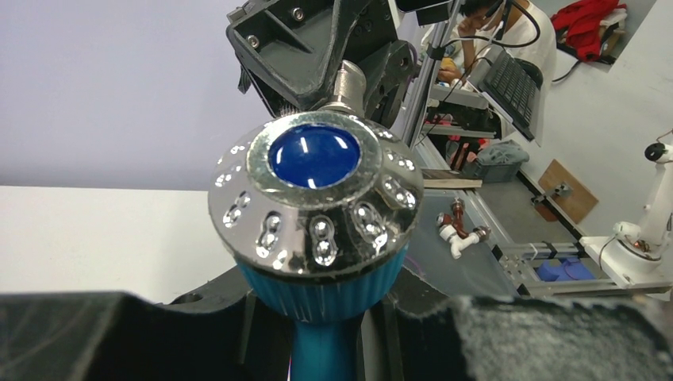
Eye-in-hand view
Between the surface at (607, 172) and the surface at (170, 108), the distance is 101 inches.
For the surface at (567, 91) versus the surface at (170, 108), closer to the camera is the surface at (170, 108).
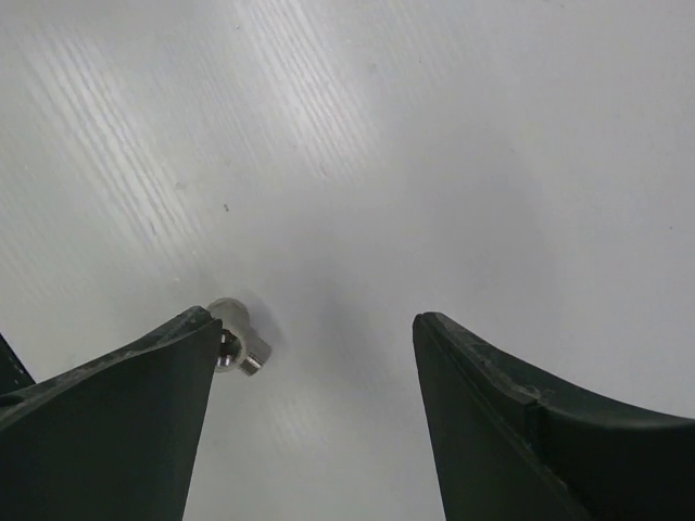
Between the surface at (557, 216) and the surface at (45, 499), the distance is 11 inches.
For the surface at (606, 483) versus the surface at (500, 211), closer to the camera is the surface at (606, 483).
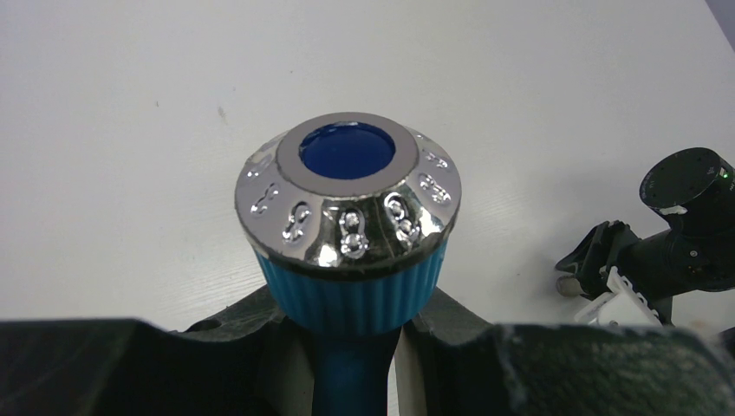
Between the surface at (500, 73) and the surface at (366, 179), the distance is 22 inches.
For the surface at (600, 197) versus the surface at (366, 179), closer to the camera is the surface at (366, 179).
